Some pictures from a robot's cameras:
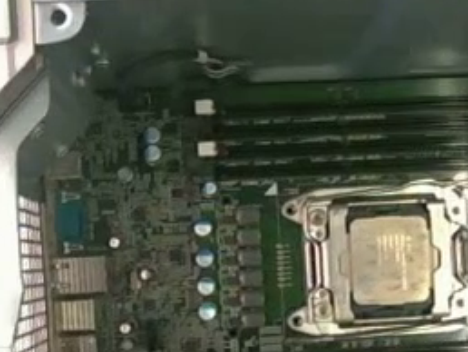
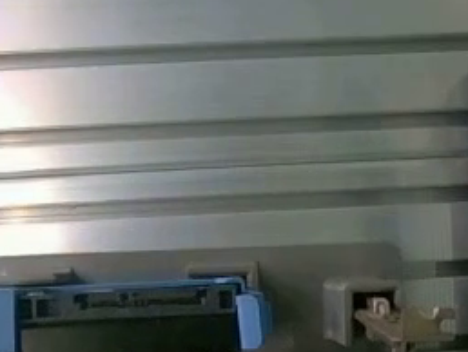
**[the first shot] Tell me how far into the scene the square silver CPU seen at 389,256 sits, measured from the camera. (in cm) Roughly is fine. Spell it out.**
thirty-five centimetres

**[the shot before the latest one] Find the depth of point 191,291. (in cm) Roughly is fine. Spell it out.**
thirty-five centimetres

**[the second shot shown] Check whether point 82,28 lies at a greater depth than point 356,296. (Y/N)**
Y

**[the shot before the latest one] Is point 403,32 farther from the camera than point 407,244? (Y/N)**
N

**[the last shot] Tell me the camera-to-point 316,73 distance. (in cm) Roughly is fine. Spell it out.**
thirty-nine centimetres

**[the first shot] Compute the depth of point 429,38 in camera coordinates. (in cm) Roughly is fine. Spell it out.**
thirty centimetres

